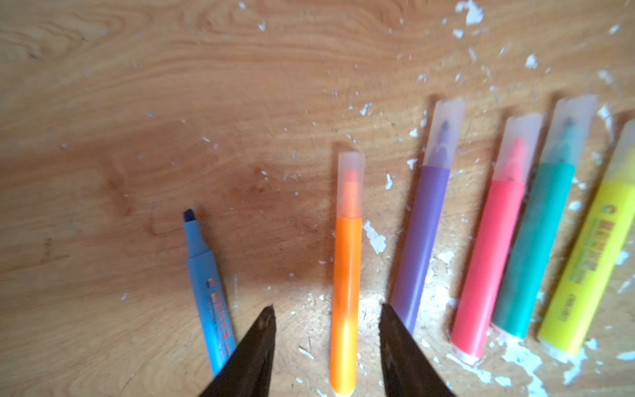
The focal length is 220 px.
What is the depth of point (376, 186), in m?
0.138
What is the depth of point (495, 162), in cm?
13.6
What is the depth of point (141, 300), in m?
0.145
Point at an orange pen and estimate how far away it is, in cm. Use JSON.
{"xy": [346, 292], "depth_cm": 12.8}
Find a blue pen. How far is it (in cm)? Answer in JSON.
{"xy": [206, 292], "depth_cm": 13.0}
